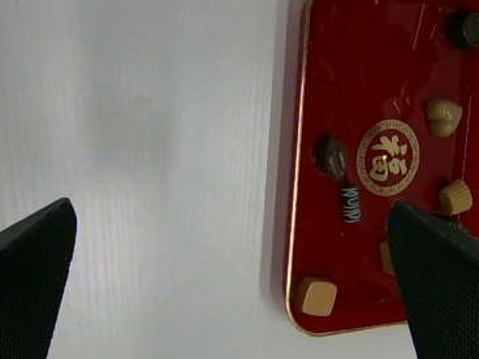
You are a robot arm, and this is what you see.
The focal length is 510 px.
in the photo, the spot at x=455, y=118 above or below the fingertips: above
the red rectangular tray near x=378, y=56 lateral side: right
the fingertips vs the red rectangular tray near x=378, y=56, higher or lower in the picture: lower
